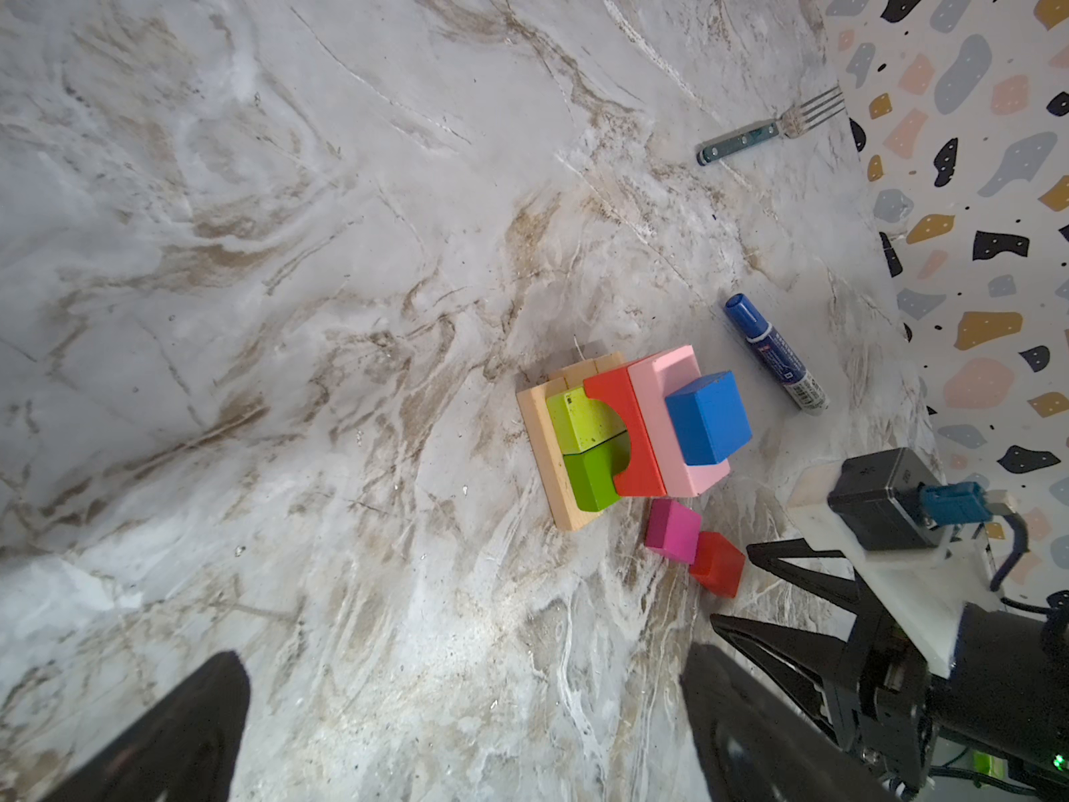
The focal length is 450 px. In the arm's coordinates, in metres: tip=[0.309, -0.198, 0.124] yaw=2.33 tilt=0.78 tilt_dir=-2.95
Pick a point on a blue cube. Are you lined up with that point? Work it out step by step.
Blue cube: at (705, 408)
Where the gripper would land if it went straight down: (338, 590)
Offset right in the image ≈ 0.123 m
Offset up in the image ≈ 0.070 m
Image right, in the arm's axes = (cos(yaw), sin(yaw)) = (cos(2.33), sin(2.33)) = (-0.688, 0.725)
Image up, in the arm's axes = (-sin(yaw), cos(yaw)) = (-0.725, -0.688)
Move = offset right × image right + offset up × image up = 0.123 × (-0.688, 0.725) + 0.070 × (-0.725, -0.688) = (-0.135, 0.041) m
Target = tip + move = (0.309, -0.198) + (-0.135, 0.041) = (0.174, -0.157) m
Length of the move = √((-0.135)² + 0.041²) = 0.141 m
Lined up (within 0.02 m)? 0.141 ≥ 0.02, so no
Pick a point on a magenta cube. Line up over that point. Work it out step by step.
Magenta cube: at (673, 527)
Where the gripper would land if it went straight down: (338, 590)
Offset right in the image ≈ 0.198 m
Offset up in the image ≈ 0.020 m
Image right, in the arm's axes = (cos(yaw), sin(yaw)) = (cos(2.33), sin(2.33)) = (-0.688, 0.725)
Image up, in the arm's axes = (-sin(yaw), cos(yaw)) = (-0.725, -0.688)
Move = offset right × image right + offset up × image up = 0.198 × (-0.688, 0.725) + 0.020 × (-0.725, -0.688) = (-0.151, 0.130) m
Target = tip + move = (0.309, -0.198) + (-0.151, 0.130) = (0.158, -0.068) m
Length of the move = √((-0.151)² + 0.130²) = 0.199 m
Lined up before moving (within 0.02 m)? 0.199 ≥ 0.02, so no
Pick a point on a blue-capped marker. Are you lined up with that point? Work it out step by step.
Blue-capped marker: at (753, 327)
Where the gripper would land if it went straight down: (338, 590)
Offset right in the image ≈ 0.301 m
Offset up in the image ≈ 0.158 m
Image right, in the arm's axes = (cos(yaw), sin(yaw)) = (cos(2.33), sin(2.33)) = (-0.688, 0.725)
Image up, in the arm's axes = (-sin(yaw), cos(yaw)) = (-0.725, -0.688)
Move = offset right × image right + offset up × image up = 0.301 × (-0.688, 0.725) + 0.158 × (-0.725, -0.688) = (-0.322, 0.110) m
Target = tip + move = (0.309, -0.198) + (-0.322, 0.110) = (-0.013, -0.088) m
Length of the move = √((-0.322)² + 0.110²) = 0.340 m
Lined up (within 0.02 m)? 0.340 ≥ 0.02, so no
